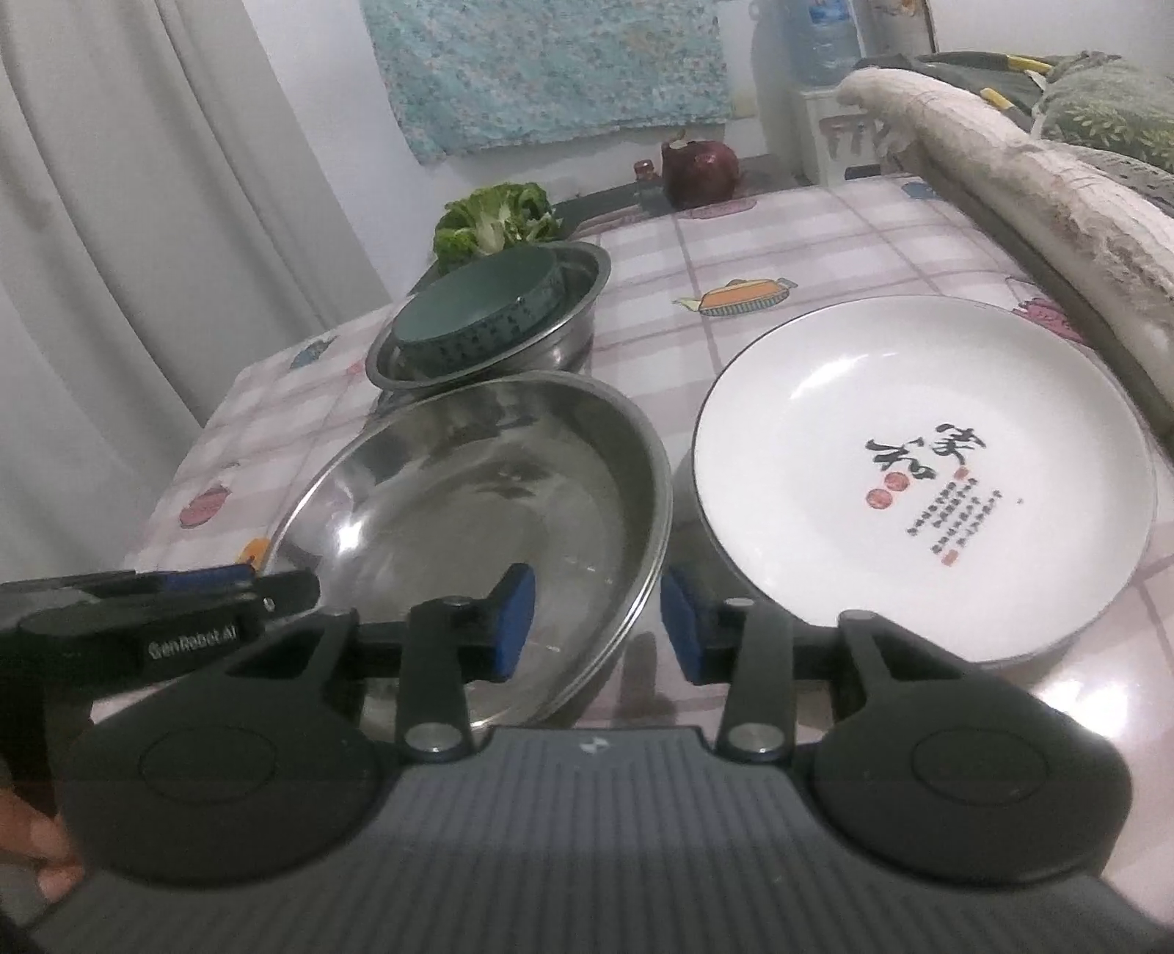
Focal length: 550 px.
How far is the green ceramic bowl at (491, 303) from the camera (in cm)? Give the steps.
Physical size ≈ 10.6 cm
Edges: (400, 350), (561, 269)
Size in pixels = √((561 − 400)² + (350 − 269)²) = 180 px
Depth = focal length × physical size / size in pixels = 550 × 10.6 / 180 = 32.4 cm
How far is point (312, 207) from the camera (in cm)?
147.4
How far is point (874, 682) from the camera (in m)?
0.064
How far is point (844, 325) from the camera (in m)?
0.235
